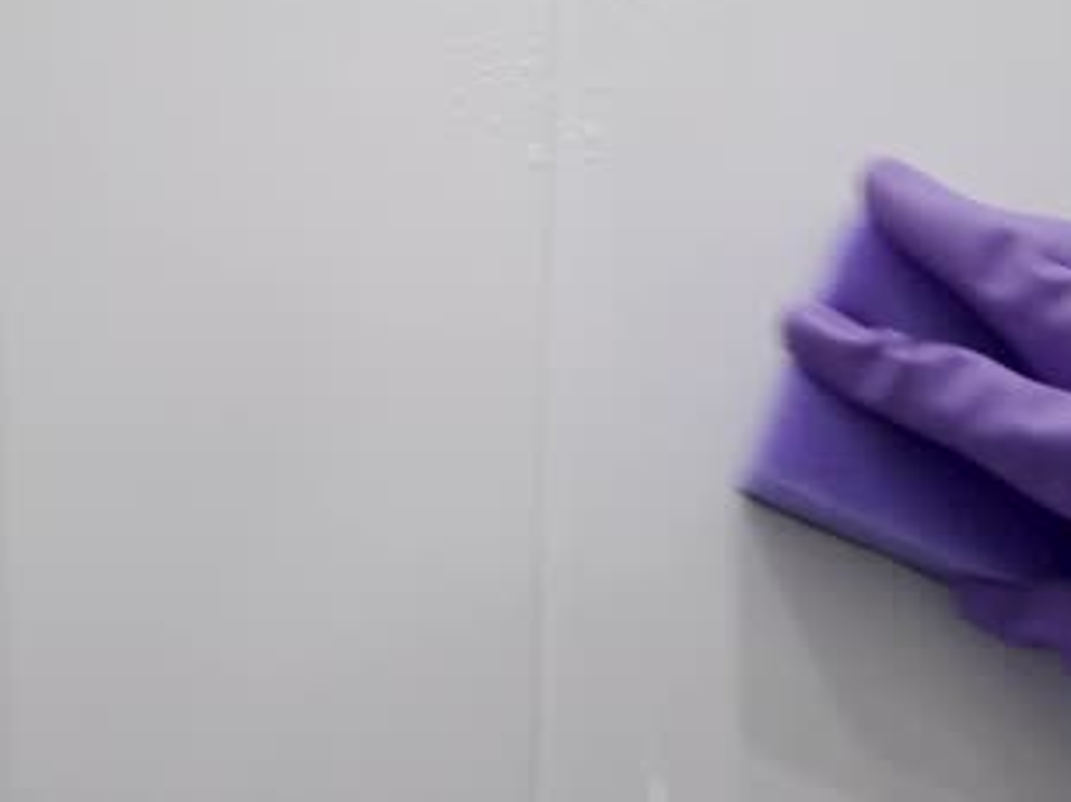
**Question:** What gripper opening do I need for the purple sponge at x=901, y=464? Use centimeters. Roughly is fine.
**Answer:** 7 centimeters.

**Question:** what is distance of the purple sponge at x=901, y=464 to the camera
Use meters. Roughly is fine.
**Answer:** 0.43 meters.

